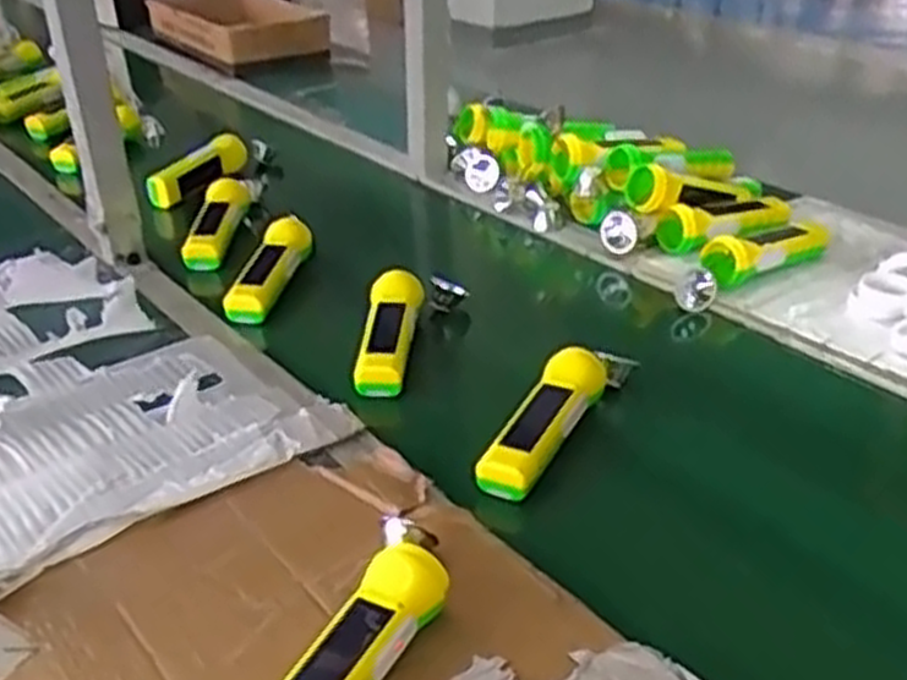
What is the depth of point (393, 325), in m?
0.866
